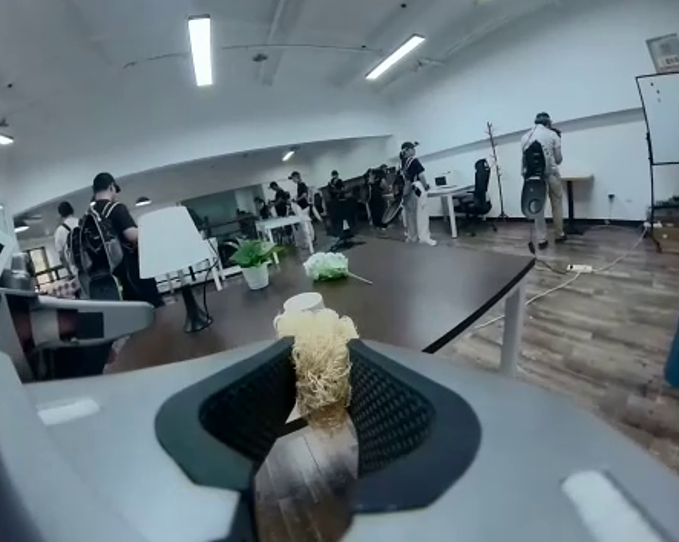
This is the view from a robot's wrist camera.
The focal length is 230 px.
The depth of the spot at pixel (138, 170) is 2.8 m.
As for the spot at pixel (284, 23) and the spot at pixel (268, 144), the farther away is the spot at pixel (268, 144).
The front-to-back separation from the spot at pixel (330, 294) back to the spot at pixel (249, 40) is 1.4 m.
In this image, the depth of the spot at pixel (158, 161) is roughly 2.9 m.
The camera sees the spot at pixel (442, 172) at a depth of 4.1 m.
The Euclidean distance from the spot at pixel (442, 172) to the spot at pixel (284, 23) measures 3.7 m.
